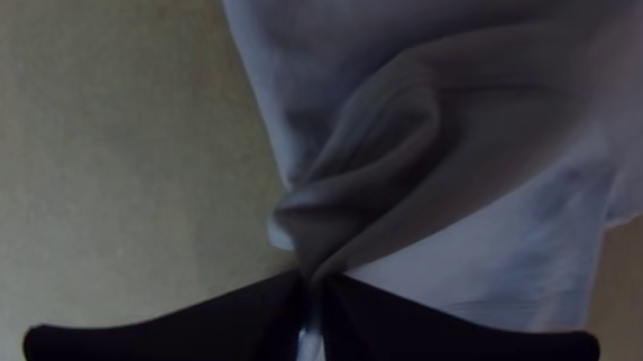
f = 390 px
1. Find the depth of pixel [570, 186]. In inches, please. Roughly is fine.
About 6 inches
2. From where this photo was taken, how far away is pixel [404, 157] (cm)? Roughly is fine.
About 13 centimetres
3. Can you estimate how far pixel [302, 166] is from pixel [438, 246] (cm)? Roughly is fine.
About 6 centimetres
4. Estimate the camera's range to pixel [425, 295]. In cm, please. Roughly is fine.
About 15 centimetres
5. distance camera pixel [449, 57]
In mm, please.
About 131 millimetres
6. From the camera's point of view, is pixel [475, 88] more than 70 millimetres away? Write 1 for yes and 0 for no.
1
